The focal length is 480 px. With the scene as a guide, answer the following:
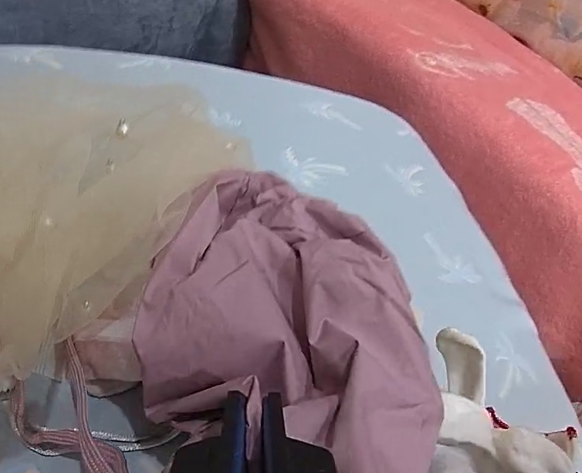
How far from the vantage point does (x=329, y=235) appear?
0.572 feet

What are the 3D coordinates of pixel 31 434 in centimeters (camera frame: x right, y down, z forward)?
(-9.8, 7.3, 14.8)

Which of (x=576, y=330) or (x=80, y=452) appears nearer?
(x=80, y=452)

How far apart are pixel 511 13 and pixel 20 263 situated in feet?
3.880

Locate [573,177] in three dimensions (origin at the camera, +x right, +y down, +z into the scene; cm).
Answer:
(29.2, -6.7, 42.7)

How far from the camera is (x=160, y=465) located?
16.1 cm

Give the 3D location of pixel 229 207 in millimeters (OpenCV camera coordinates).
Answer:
(-22, -11, 173)

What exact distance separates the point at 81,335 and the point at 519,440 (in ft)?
0.533

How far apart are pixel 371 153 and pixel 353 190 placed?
6.3 centimetres

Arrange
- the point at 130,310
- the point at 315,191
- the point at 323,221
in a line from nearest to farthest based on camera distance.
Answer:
the point at 130,310 → the point at 323,221 → the point at 315,191

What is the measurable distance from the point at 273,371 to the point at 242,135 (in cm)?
22.9

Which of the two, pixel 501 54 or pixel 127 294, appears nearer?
pixel 127 294

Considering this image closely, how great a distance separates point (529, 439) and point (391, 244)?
0.557 feet

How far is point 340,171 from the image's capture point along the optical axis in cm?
34.4

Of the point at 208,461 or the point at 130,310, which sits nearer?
the point at 208,461

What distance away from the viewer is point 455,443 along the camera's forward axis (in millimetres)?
154

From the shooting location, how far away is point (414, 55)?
497mm

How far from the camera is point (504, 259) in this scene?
18.12 inches

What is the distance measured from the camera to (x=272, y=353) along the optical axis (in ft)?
0.442

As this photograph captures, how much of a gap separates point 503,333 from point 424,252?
0.078 metres

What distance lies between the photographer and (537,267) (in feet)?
1.429

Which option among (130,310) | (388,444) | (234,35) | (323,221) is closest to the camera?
(388,444)

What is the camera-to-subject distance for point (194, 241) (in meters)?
0.156
